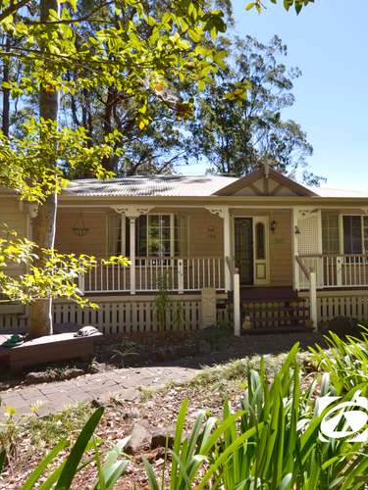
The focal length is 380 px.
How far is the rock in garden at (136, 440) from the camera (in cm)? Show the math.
Edge pixels: (143, 422), (131, 454)
True size ≈ 30.0 cm
Size in the image = √((143 − 131)² + (454 − 422)²) = 34 px
Depth = focal length × true size ÷ size in the image = 380 × 30.0 ÷ 34 = 335.3 cm
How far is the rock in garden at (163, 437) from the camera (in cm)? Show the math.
Edge pixels: (151, 438), (174, 438)
True size ≈ 19.6 cm
Size in the image = 174 − 151 = 23 px
Depth = focal length × true size ÷ size in the image = 380 × 19.6 ÷ 23 = 323.8 cm
